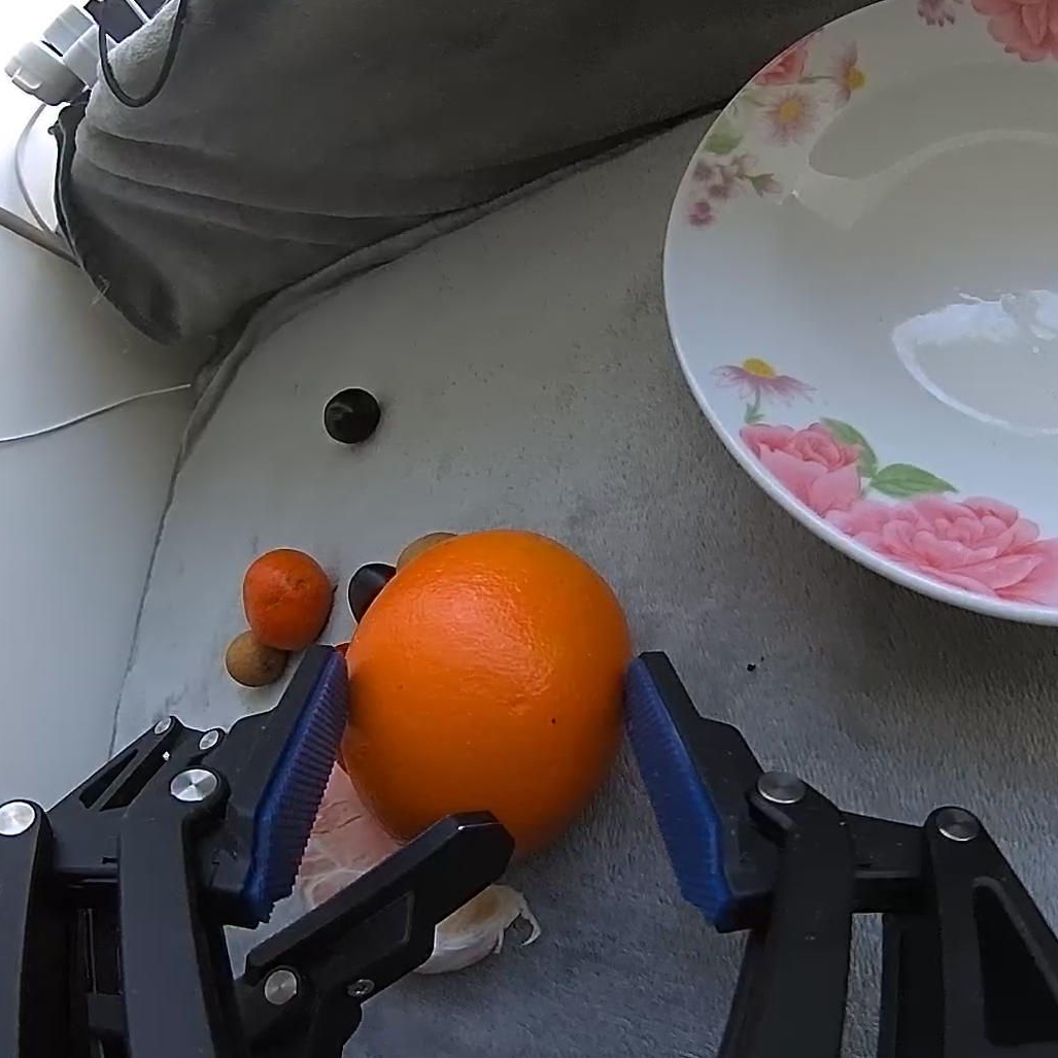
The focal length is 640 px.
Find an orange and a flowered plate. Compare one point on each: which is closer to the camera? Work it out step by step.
Orange: pixel (288, 588), depth ≈ 23.7 cm
Flowered plate: pixel (981, 258), depth ≈ 10.8 cm
Comparison: 10.8 < 23.7
Closer: flowered plate
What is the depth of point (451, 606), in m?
0.118
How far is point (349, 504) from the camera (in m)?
0.267
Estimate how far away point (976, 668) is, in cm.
9.1
